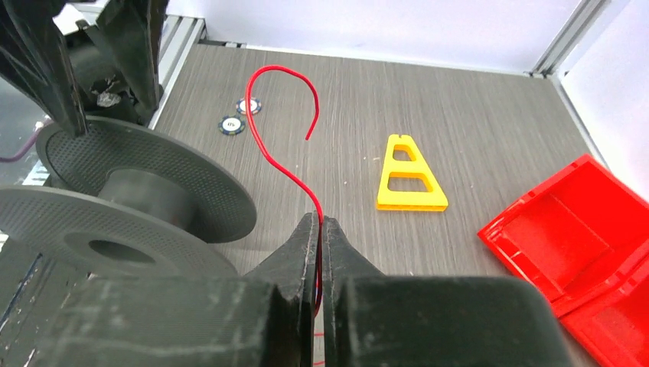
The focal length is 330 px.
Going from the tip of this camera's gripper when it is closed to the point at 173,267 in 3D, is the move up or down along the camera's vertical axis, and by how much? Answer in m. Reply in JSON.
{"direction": "down", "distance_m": 0.052}

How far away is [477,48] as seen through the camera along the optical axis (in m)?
0.689

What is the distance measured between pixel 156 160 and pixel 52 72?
3.35 inches

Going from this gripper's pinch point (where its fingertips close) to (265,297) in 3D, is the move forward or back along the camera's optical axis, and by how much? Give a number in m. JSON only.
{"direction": "back", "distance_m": 0.110}

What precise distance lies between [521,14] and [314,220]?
2.318 ft

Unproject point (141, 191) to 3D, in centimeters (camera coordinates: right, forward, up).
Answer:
(-14.1, 25.1, -0.5)

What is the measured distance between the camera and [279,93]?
1.834 feet

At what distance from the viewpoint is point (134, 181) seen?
0.253 m

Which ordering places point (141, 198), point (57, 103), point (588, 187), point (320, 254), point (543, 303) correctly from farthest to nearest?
1. point (588, 187)
2. point (141, 198)
3. point (57, 103)
4. point (320, 254)
5. point (543, 303)

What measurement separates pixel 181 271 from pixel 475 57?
2.323 feet

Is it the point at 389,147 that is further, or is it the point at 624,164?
the point at 624,164

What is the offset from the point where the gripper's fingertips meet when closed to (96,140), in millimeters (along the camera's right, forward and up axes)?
(-165, 90, 49)

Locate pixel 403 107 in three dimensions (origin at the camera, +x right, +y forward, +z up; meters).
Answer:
(0.132, 0.566, 0.132)

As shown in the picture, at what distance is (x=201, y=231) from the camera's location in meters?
0.321

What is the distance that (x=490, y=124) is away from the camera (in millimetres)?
563

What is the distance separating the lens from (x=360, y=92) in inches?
22.79

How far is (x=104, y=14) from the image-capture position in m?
0.232

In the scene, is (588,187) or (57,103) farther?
(588,187)

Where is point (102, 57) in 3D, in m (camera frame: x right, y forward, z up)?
(-0.250, 0.365, 0.142)

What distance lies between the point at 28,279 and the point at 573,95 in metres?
0.895

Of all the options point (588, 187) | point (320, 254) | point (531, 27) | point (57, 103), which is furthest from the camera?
point (531, 27)

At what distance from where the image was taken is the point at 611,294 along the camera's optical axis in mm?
326

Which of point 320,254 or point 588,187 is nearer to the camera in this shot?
point 320,254

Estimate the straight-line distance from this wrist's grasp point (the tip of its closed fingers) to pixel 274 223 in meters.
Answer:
0.280

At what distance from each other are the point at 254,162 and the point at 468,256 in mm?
314

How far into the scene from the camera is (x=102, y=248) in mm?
263

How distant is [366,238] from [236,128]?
257mm
